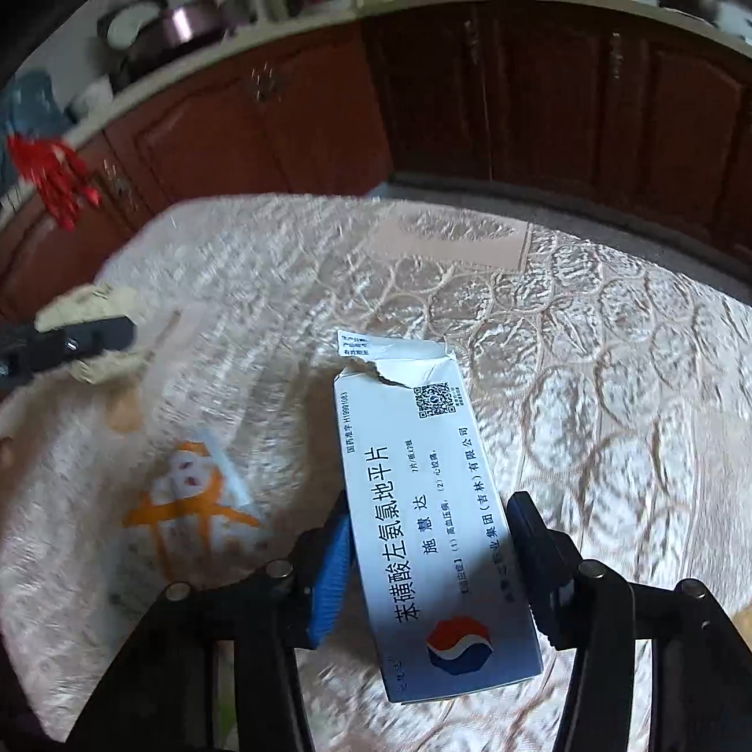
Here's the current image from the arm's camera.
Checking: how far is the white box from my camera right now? About 8.4 cm
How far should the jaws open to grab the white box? About 4.3 cm
